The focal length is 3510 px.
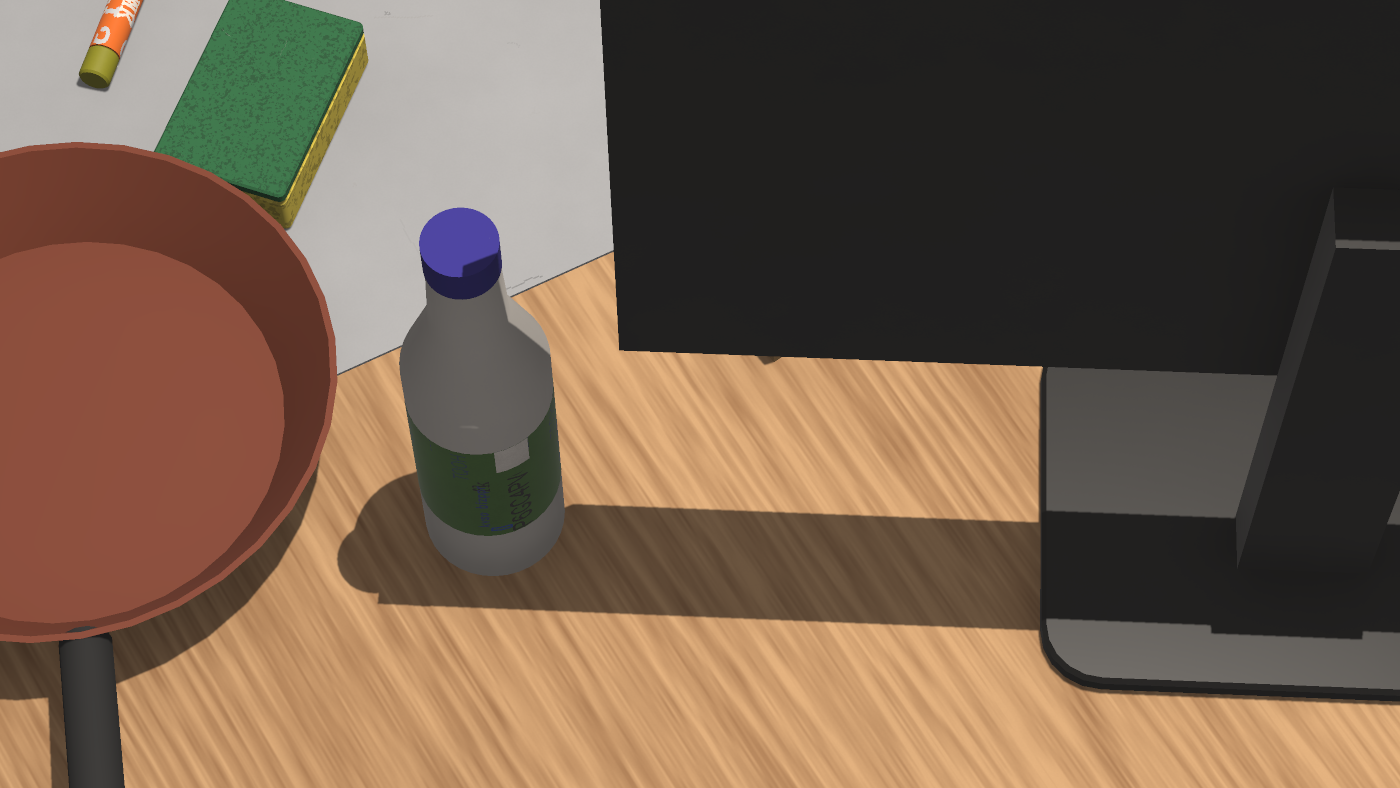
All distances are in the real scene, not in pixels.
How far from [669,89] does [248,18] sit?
0.421 metres

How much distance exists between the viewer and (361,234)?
157.1 cm

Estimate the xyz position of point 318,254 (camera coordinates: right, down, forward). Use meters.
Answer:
(-0.170, -0.062, 1.567)

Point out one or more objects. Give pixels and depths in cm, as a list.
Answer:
- bottle (480, 406): 136.5 cm

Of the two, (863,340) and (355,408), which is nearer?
(863,340)

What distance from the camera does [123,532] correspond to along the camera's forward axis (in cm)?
149.9

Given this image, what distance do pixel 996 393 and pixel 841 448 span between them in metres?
0.073

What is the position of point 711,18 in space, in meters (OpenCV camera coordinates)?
(0.004, -0.126, 1.181)

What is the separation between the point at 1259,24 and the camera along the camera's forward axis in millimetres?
1169

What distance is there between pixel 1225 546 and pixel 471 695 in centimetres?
32.5

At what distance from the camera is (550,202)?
5.179ft

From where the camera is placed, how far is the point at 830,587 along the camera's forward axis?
149.1 cm

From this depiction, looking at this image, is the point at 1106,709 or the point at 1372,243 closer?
the point at 1372,243

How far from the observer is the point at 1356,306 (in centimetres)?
128.0

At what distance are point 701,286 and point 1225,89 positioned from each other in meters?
0.236

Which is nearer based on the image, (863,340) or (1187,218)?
(1187,218)

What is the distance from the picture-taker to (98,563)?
1492mm

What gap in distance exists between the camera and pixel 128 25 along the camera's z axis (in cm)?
161.2
